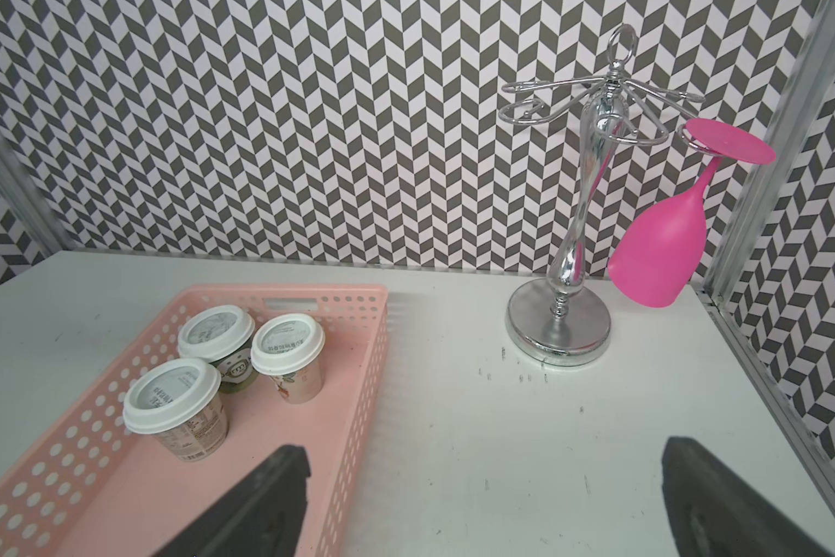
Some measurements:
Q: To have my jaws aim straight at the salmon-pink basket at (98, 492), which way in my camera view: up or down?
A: Down.
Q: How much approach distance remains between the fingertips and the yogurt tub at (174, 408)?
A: 16.6 centimeters.
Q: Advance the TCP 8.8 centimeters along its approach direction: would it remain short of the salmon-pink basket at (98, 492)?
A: Yes.
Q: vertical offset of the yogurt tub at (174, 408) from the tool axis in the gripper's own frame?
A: Down by 17.9 centimeters.
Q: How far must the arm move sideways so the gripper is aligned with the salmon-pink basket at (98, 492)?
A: Left by 34.0 centimeters.
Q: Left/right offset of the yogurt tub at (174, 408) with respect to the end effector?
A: Left by 25.9 centimeters.
